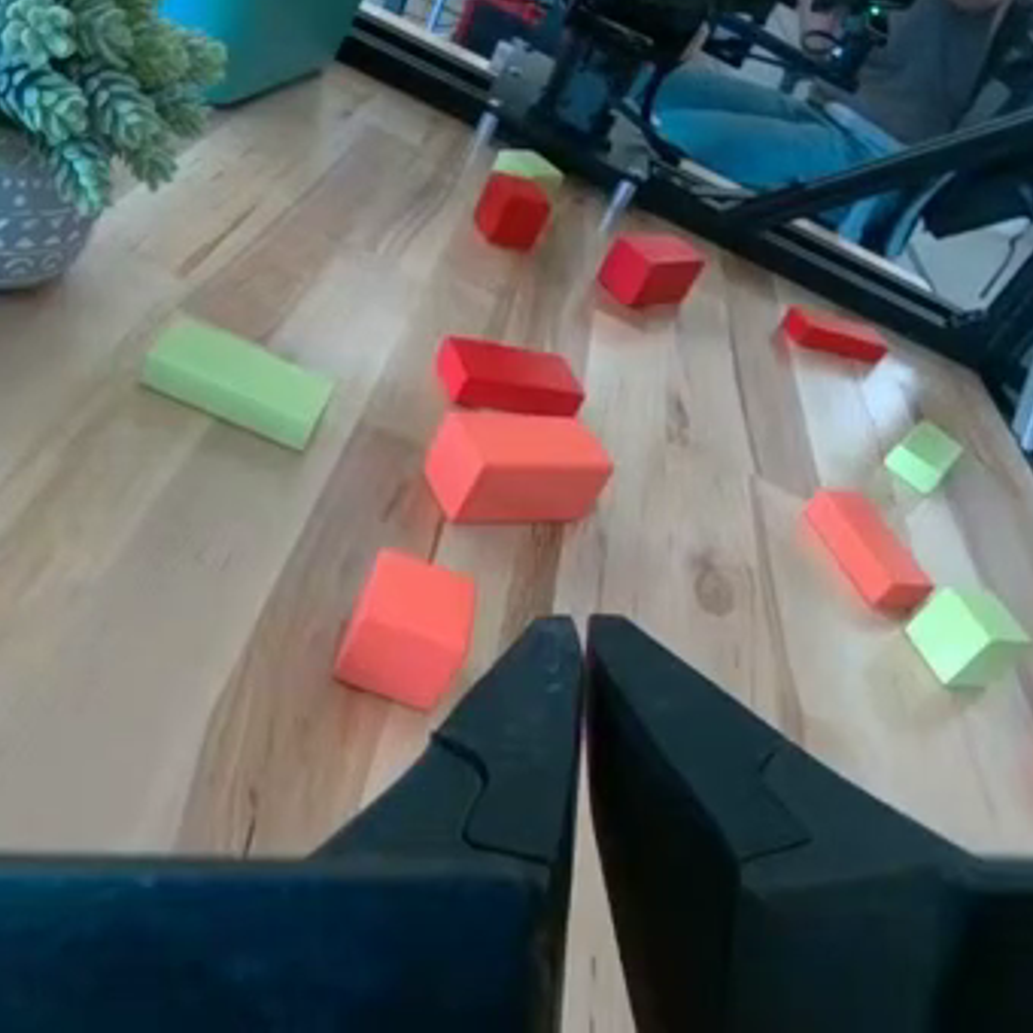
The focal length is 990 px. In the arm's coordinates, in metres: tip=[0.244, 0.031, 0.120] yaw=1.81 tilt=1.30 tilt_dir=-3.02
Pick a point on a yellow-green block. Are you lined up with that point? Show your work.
Yellow-green block: pixel (211, 369)
Going straight down, the gripper lands: below the image
Error right in the image ≈ -0.069 m
Error up in the image ≈ 0.223 m
Image right, in the arm's axes = (cos(yaw), sin(yaw)) = (cos(1.81), sin(1.81)) = (-0.237, 0.972)
Image up, in the arm's axes = (-sin(yaw), cos(yaw)) = (-0.972, -0.237)
Move = error right × image right + error up × image up = -0.069 × (-0.237, 0.972) + 0.223 × (-0.972, -0.237) = (-0.200, -0.120) m
Target = tip + move = (0.244, 0.031) + (-0.200, -0.120) = (0.044, -0.089) m
Distance to move = √((-0.200)² + (-0.120)²) = 0.233 m
Lined up (within 0.02 m)? 0.233 ≥ 0.02, so no
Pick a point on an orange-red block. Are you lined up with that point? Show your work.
Orange-red block: pixel (408, 639)
Going straight down, the gripper lands: below the image
Error right in the image ≈ 0.010 m
Error up in the image ≈ 0.115 m
Image right, in the arm's axes = (cos(yaw), sin(yaw)) = (cos(1.81), sin(1.81)) = (-0.237, 0.972)
Image up, in the arm's axes = (-sin(yaw), cos(yaw)) = (-0.972, -0.237)
Move = error right × image right + error up × image up = 0.010 × (-0.237, 0.972) + 0.115 × (-0.972, -0.237) = (-0.114, -0.018) m
Target = tip + move = (0.244, 0.031) + (-0.114, -0.018) = (0.130, 0.013) m
Distance to move = √((-0.114)² + (-0.018)²) = 0.115 m
Lined up (within 0.02 m)? 0.115 ≥ 0.02, so no
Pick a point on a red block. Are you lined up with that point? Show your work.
Red block: pixel (502, 378)
Going straight down, the gripper lands: below the image
Error right in the image ≈ 0.041 m
Error up in the image ≈ 0.291 m
Image right, in the arm's axes = (cos(yaw), sin(yaw)) = (cos(1.81), sin(1.81)) = (-0.237, 0.972)
Image up, in the arm's axes = (-sin(yaw), cos(yaw)) = (-0.972, -0.237)
Move = error right × image right + error up × image up = 0.041 × (-0.237, 0.972) + 0.291 × (-0.972, -0.237) = (-0.293, -0.029) m
Target = tip + move = (0.244, 0.031) + (-0.293, -0.029) = (-0.049, 0.002) m
Distance to move = √((-0.293)² + (-0.029)²) = 0.294 m
Lined up (within 0.02 m)? 0.294 ≥ 0.02, so no
